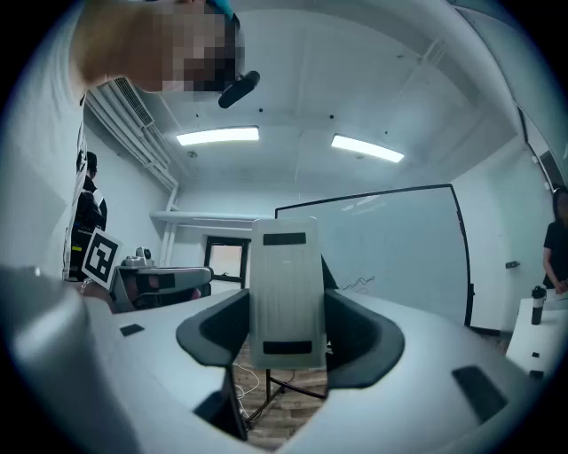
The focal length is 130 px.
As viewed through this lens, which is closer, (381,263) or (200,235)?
(381,263)

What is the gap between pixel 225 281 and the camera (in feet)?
8.22

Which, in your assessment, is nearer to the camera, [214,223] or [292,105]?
[292,105]

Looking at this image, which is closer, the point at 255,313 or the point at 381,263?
the point at 255,313

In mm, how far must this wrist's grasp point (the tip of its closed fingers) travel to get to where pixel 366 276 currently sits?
695

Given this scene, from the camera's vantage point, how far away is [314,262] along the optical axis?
0.295 feet

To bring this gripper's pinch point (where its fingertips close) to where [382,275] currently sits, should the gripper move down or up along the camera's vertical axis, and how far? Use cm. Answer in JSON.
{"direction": "down", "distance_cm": 19.7}

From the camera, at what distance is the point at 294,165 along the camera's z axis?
8.388 feet

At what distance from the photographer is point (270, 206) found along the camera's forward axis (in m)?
2.66

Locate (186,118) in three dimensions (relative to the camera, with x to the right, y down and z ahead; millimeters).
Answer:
(-1625, -1764, 1527)

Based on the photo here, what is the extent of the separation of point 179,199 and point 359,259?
11.330 ft

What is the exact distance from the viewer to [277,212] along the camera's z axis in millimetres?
990

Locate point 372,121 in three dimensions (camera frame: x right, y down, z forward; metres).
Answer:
(1.362, -1.683, 1.595)

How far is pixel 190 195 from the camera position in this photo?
2569 millimetres

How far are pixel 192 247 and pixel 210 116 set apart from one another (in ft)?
8.07

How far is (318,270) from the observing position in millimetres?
88

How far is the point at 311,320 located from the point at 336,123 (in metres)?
2.52

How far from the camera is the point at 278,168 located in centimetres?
268.1

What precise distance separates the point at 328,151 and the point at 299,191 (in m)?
0.99

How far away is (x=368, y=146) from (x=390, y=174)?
168.7 cm

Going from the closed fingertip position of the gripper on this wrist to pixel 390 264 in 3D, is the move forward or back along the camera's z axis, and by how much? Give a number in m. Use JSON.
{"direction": "forward", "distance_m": 0.466}

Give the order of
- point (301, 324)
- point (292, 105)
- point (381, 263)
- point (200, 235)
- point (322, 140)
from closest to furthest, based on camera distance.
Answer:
1. point (301, 324)
2. point (381, 263)
3. point (292, 105)
4. point (322, 140)
5. point (200, 235)

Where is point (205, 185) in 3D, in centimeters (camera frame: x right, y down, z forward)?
(-180.6, -90.9, 266.2)

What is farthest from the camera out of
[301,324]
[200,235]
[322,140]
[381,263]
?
[200,235]

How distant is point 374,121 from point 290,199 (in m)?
2.09

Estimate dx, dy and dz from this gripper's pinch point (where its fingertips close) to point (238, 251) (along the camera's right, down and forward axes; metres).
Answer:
(-1.014, 0.473, 2.614)

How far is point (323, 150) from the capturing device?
2233 millimetres
